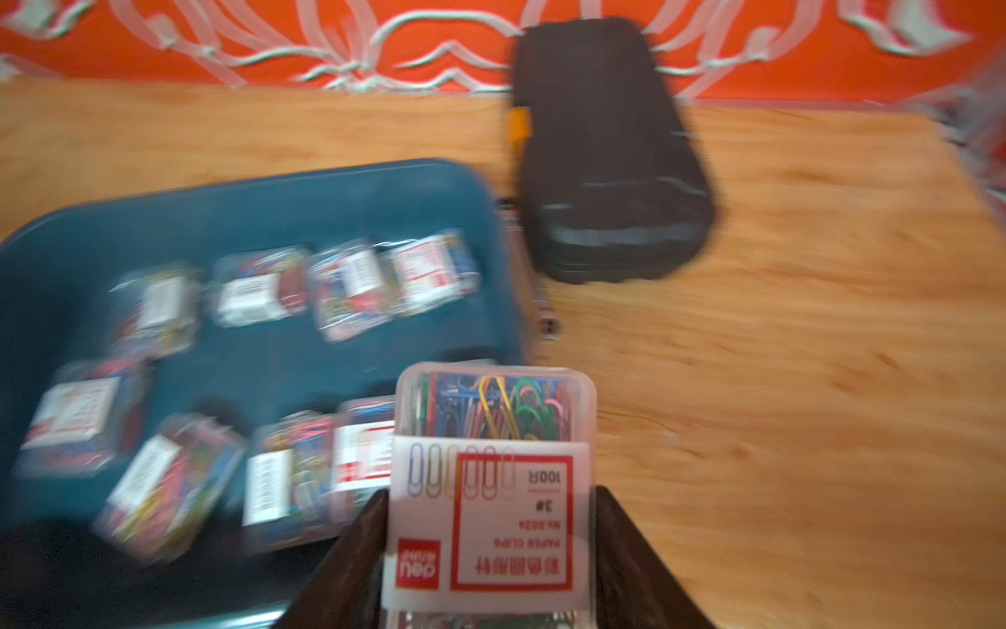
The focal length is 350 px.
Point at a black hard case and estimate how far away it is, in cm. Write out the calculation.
Position in the image: (604, 163)
Edges: (516, 158), (692, 142)
Size in pixels = sqrt((692 - 516)**2 + (158 - 142)**2) = 177 px
True size ~ 13.8 cm
Depth = focal length * true size / size in pixels = 350 * 13.8 / 177 = 27.3 cm
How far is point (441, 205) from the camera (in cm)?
29.3
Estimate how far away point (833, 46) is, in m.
0.365
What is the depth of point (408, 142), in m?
0.381
